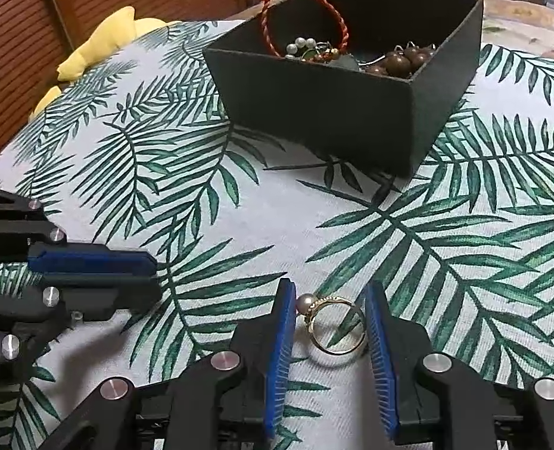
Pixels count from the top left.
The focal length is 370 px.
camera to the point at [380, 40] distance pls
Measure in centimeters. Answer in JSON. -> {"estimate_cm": 23.9}
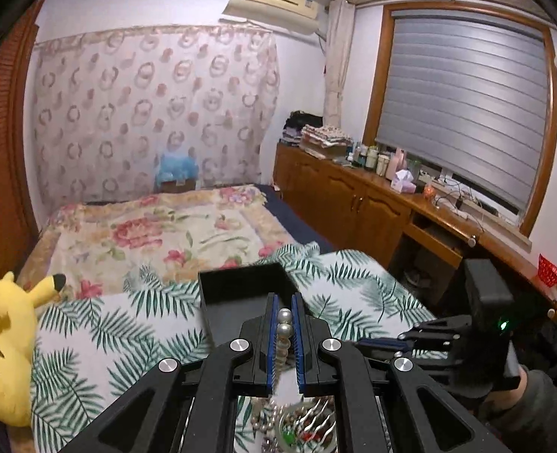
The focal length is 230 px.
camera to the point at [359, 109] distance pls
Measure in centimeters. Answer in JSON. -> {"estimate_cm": 180.3}
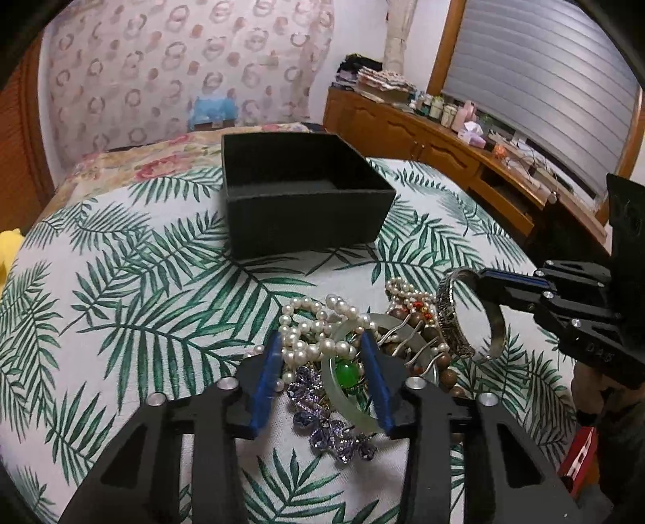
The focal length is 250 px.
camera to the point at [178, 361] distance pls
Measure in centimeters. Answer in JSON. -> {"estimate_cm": 12.4}
